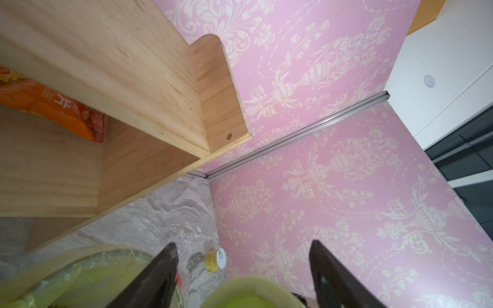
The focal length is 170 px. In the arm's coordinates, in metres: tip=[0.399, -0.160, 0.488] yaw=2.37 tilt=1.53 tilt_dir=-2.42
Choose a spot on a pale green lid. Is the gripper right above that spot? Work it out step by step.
Pale green lid: at (253, 293)
Where the gripper would land: (183, 270)
Error right in the image ~ 0.021 m
Error up in the image ~ -0.012 m
Image right, in the arm's axes = (cos(yaw), sin(yaw)) = (cos(2.37), sin(2.37)) = (-0.717, 0.697)
Image up, in the arm's axes = (-sin(yaw), cos(yaw)) = (-0.697, -0.717)
Move = error right * image right + error up * image up = 0.021 * (-0.717, 0.697) + (-0.012) * (-0.697, -0.717) = (-0.007, 0.023) m
New position = tip + move = (0.399, -0.160) + (-0.007, 0.023) = (0.392, -0.137) m
Distance to move = sqrt((-0.007)**2 + 0.023**2) = 0.024 m
Lined up (within 0.02 m)? 0.024 >= 0.02, so no
